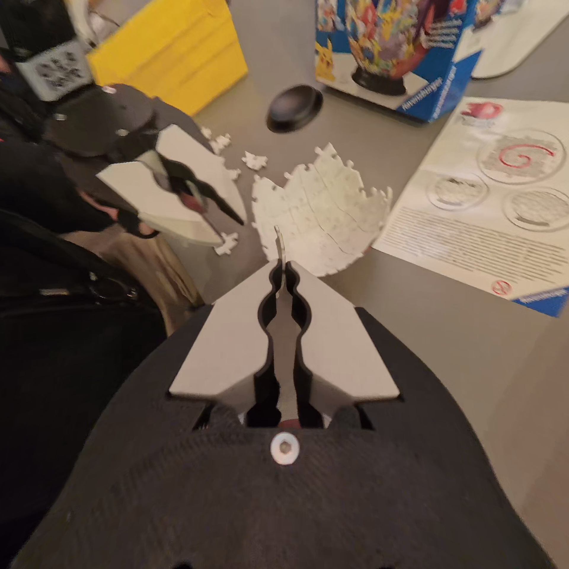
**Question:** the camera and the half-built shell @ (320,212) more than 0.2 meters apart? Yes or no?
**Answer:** yes

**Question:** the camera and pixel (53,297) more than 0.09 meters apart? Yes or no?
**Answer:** yes

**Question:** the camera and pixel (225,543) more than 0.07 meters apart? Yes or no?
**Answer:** no

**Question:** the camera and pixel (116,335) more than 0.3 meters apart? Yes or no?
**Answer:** no

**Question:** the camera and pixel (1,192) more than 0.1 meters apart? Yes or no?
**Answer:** yes

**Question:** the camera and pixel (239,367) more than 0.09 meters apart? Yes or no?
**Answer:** no

